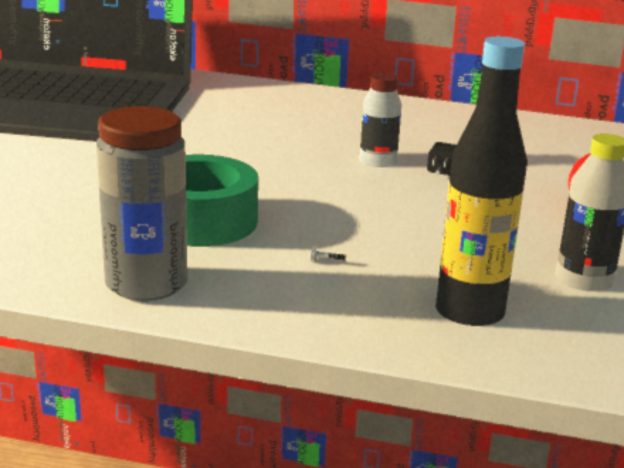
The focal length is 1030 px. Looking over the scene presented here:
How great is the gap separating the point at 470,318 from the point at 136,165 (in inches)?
11.65

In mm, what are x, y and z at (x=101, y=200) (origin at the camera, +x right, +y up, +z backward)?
(-169, 27, -843)

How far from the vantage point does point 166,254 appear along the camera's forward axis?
0.851 metres

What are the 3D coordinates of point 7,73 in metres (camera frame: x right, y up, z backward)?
(-0.393, 0.207, -1.365)

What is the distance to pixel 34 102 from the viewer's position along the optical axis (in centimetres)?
126.9

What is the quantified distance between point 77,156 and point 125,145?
0.364 metres

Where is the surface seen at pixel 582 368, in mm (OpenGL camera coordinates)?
(212, -105, -800)

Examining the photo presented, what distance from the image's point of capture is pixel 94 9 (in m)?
1.362

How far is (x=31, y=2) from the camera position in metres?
1.369

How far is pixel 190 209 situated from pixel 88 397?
103.4 cm

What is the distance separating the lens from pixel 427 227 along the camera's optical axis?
3.358 ft

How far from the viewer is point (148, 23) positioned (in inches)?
53.49

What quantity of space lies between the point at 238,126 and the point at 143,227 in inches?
17.62

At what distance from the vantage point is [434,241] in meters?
0.995

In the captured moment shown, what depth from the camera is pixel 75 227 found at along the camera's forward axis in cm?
99.0

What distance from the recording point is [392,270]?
0.938 meters
